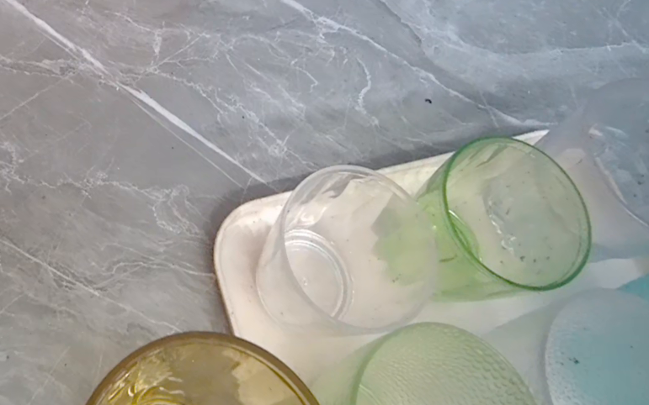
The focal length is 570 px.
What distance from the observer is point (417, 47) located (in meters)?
0.441

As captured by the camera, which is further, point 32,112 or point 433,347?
point 32,112

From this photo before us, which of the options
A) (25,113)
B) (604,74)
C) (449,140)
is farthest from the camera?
(604,74)

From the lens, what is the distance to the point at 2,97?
31.4cm

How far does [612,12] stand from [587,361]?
0.336 m

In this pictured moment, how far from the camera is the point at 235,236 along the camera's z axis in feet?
1.094

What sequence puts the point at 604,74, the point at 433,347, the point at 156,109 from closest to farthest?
the point at 433,347, the point at 156,109, the point at 604,74

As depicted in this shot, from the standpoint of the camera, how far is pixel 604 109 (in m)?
0.471

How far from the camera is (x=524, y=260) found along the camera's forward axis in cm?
31.0

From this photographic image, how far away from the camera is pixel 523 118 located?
0.450 m

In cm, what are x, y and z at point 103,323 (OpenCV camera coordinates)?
(-12.1, 6.4, 29.7)

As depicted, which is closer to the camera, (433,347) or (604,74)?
(433,347)

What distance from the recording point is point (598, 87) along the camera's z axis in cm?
48.2

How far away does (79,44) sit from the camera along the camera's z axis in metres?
0.345

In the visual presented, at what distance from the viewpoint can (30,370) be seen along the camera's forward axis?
0.275 meters

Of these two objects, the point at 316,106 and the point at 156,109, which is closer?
the point at 156,109

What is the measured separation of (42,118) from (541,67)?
0.359m

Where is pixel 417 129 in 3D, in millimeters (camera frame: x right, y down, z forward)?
(56, -47, 416)

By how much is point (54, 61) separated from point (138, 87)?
2.29 inches

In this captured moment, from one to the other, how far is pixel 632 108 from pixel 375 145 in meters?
0.196

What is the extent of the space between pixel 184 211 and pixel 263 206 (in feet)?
0.156

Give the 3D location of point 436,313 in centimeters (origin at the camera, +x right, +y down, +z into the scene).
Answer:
(5.8, 6.0, 37.1)

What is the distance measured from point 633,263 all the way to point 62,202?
35.7 centimetres
